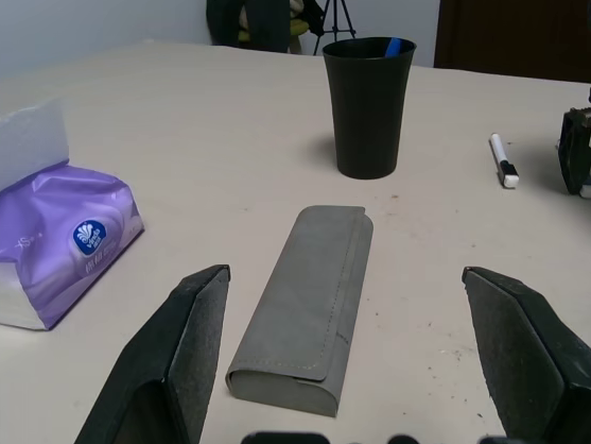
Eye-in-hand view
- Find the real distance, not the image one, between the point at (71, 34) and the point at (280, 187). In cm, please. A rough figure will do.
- 137 centimetres
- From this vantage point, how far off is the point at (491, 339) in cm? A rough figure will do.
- 10 centimetres
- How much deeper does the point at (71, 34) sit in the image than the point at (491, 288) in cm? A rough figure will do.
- 130 centimetres
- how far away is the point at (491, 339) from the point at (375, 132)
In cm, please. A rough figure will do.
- 29 centimetres
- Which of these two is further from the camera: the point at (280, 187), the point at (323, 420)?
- the point at (280, 187)
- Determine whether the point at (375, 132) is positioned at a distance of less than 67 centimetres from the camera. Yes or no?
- yes
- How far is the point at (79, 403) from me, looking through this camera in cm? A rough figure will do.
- 23 centimetres
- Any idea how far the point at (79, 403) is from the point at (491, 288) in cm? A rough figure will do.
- 22 centimetres
